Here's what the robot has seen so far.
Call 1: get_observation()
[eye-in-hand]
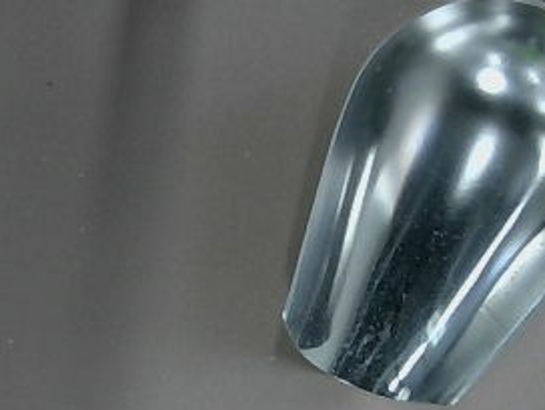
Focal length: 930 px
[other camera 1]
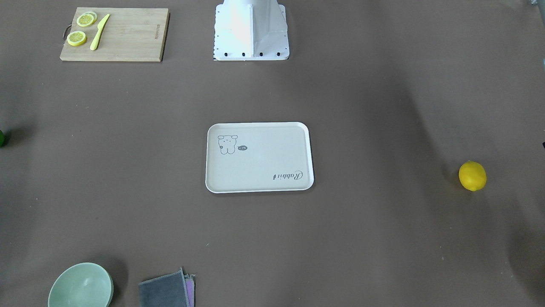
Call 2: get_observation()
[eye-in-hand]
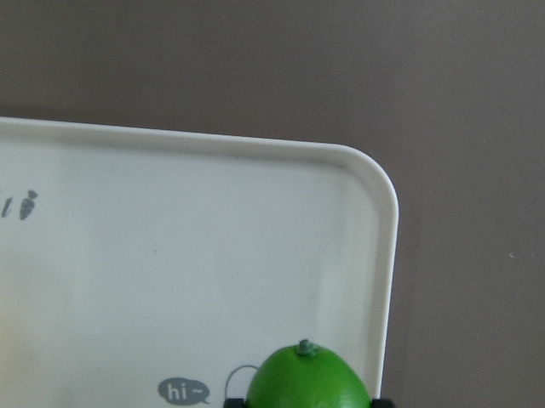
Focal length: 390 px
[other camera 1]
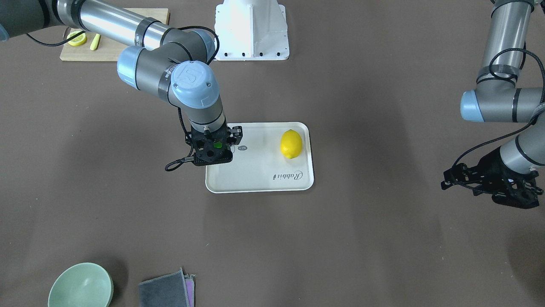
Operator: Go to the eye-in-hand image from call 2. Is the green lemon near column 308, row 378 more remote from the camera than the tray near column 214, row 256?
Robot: nope
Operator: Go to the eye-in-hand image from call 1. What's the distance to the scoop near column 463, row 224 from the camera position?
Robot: The scoop near column 463, row 224 sits about 327 millimetres away.
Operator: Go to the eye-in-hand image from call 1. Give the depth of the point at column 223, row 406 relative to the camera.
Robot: 344 millimetres, roughly.
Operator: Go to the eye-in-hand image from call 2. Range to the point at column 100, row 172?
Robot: Estimated at 209 millimetres.
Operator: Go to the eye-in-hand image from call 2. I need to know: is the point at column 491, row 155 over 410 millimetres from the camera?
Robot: nope
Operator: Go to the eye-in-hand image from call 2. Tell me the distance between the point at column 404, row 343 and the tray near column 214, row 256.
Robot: Estimated: 113 millimetres.
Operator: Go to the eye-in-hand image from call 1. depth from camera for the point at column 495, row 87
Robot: 320 millimetres.
